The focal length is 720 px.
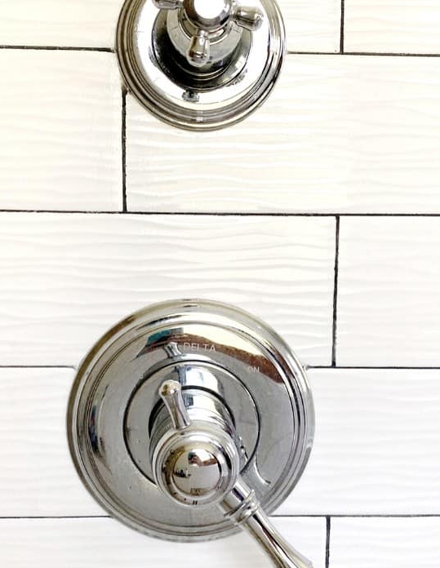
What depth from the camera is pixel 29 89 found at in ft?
2.27

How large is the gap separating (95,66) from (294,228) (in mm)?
244

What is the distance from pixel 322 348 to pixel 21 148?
356 mm

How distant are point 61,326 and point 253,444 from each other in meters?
0.23

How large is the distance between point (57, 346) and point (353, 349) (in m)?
0.30

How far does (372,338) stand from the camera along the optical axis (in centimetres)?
74

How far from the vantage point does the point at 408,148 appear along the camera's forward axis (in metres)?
0.72

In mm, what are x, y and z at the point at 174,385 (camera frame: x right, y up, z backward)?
(-40, -88, -625)

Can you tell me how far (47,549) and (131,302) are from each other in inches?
10.8

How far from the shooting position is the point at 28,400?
72cm

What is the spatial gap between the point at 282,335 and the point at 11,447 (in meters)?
0.30

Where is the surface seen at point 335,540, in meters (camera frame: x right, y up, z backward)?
(0.12, -0.27, -0.75)

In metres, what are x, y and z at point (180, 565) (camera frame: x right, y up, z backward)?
(-0.04, -0.30, -0.74)

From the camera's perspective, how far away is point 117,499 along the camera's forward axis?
2.37 ft

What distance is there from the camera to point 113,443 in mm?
718

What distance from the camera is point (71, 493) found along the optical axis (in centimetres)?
73

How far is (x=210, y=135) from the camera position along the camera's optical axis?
0.71 m

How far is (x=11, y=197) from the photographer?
70 centimetres
